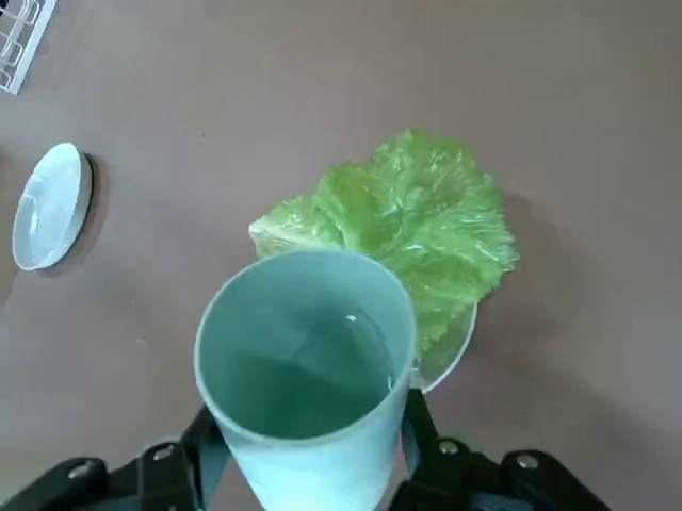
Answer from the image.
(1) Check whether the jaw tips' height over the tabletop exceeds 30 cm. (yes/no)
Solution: No
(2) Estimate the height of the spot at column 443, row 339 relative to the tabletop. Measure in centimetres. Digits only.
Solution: 5
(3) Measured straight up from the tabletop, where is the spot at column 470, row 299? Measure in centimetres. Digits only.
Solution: 6
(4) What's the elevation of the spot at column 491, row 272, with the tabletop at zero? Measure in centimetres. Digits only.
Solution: 6
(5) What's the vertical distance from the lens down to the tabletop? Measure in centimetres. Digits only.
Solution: 26
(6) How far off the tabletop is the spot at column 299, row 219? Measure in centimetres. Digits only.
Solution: 7
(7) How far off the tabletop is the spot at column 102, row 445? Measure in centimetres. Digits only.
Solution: 0
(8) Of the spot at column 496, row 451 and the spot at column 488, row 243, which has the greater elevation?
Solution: spot at column 488, row 243
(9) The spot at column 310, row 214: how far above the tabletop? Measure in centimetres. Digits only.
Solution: 7
